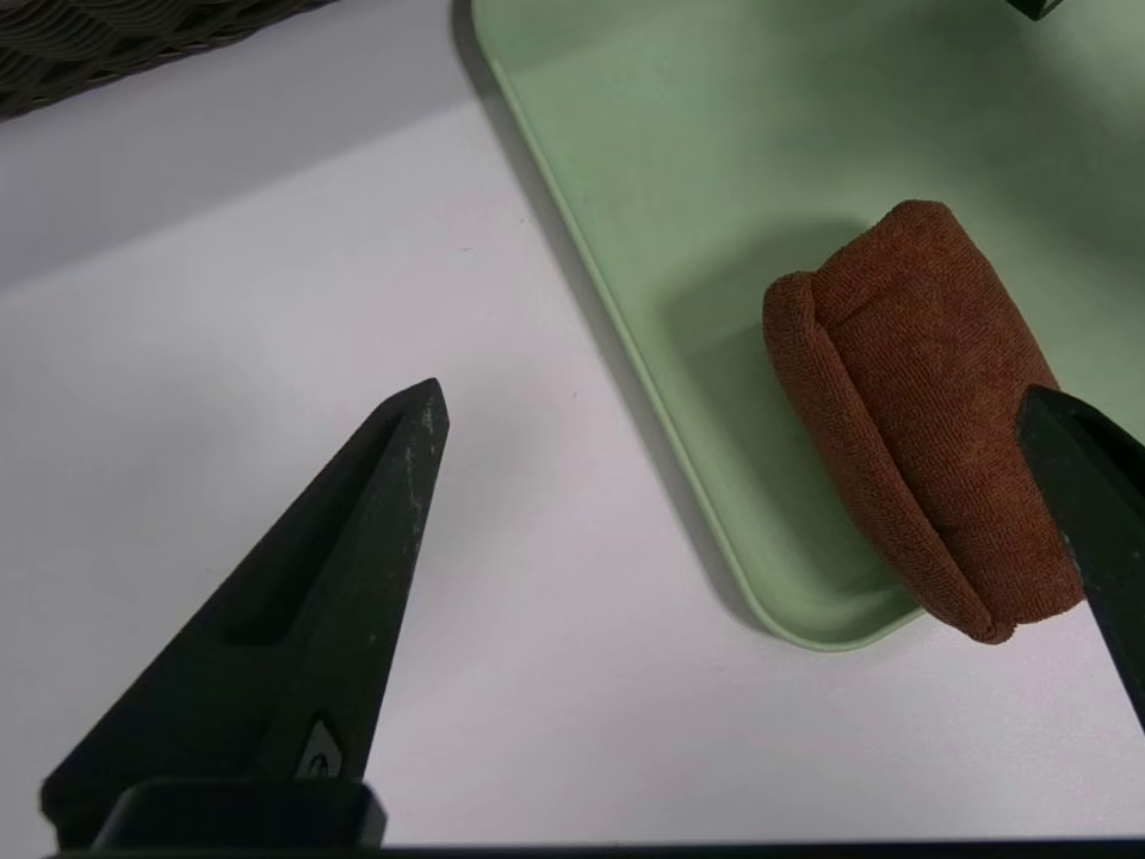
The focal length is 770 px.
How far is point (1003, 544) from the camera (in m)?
0.216
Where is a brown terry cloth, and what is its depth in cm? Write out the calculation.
Position in the image: (904, 350)
Edge pixels: (847, 246), (1043, 619)
Apparent size = √((1043 − 847)² + (619 − 246)²) = 421 px
Physical size ≈ 12.0 cm
Depth = focal length × physical size / apparent size = 770 × 12.0 / 421 = 21.9 cm
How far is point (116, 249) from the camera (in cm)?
24.6
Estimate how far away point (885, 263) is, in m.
0.216
